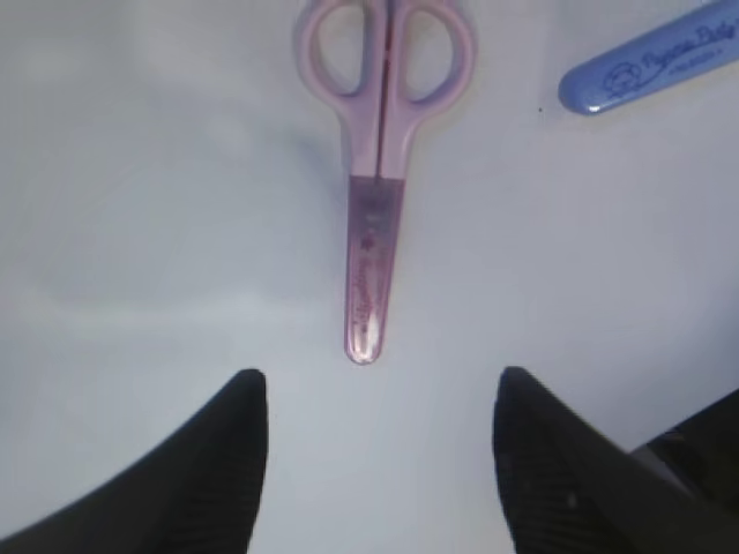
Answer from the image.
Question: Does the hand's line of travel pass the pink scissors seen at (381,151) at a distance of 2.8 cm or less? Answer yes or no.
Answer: no

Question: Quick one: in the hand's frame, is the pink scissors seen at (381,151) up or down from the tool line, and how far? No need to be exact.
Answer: 4 cm up

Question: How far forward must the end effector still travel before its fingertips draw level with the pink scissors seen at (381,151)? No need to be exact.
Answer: 9 cm

